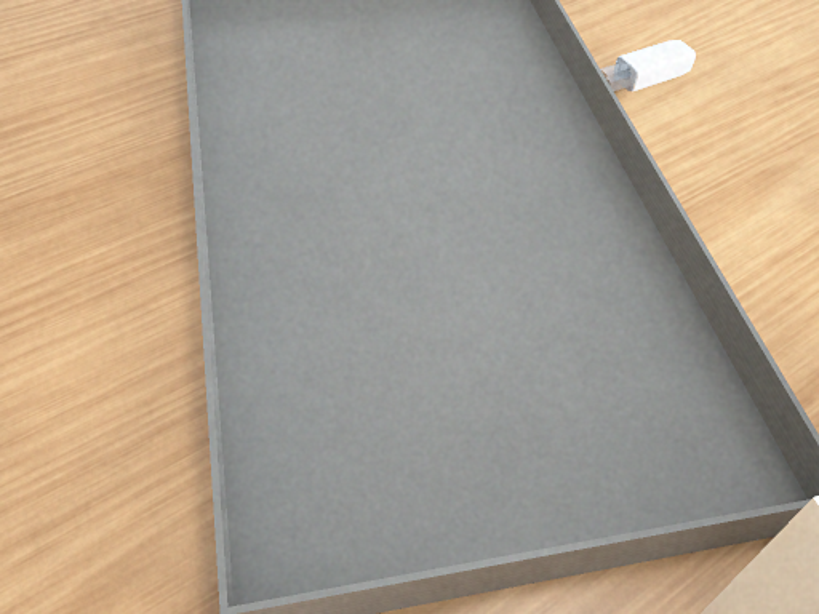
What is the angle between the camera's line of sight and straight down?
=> 39 degrees.
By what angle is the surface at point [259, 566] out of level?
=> 0 degrees.
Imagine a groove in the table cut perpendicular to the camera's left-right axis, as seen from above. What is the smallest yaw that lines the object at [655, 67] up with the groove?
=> 57 degrees.
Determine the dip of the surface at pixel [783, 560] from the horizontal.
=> 90 degrees.
